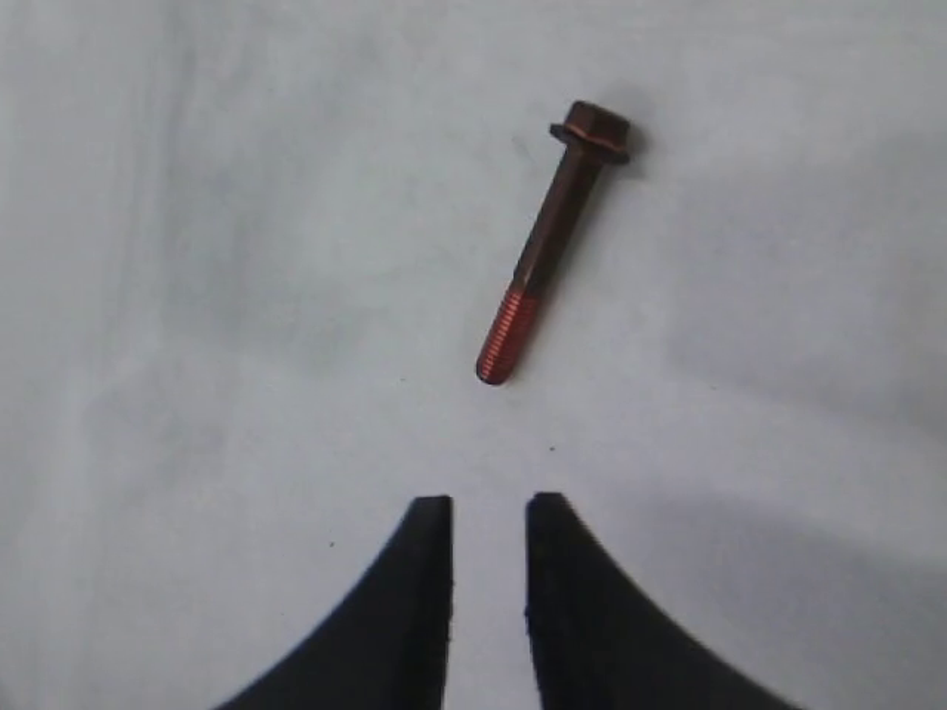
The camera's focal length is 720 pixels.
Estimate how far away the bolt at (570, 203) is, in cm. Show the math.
Actual span: about 6.3 cm
Edges: (525, 350), (600, 109)
Apparent span = sqrt((600 - 525)^2 + (350 - 109)^2) = 252 px
Distance = focal length * actual span / apparent span = 720 * 6.3 / 252 = 18.0 cm
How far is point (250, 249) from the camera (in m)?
0.23
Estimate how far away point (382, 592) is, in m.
0.09
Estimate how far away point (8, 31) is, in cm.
26.6
